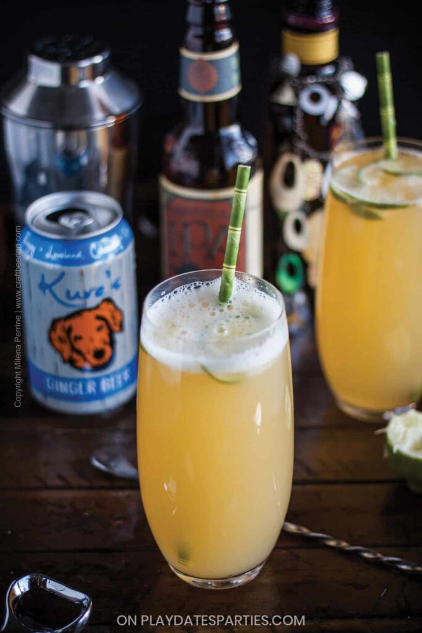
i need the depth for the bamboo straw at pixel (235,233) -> The bamboo straw at pixel (235,233) sits about 67.1cm away.
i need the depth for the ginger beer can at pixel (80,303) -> The ginger beer can at pixel (80,303) sits about 81.9cm away.
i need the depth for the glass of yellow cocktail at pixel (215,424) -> The glass of yellow cocktail at pixel (215,424) sits about 66.9cm away.
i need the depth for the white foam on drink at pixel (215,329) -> The white foam on drink at pixel (215,329) sits about 67.7cm away.
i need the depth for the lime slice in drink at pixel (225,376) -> The lime slice in drink at pixel (225,376) sits about 66.2cm away.
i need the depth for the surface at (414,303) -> The surface at (414,303) sits about 81.5cm away.
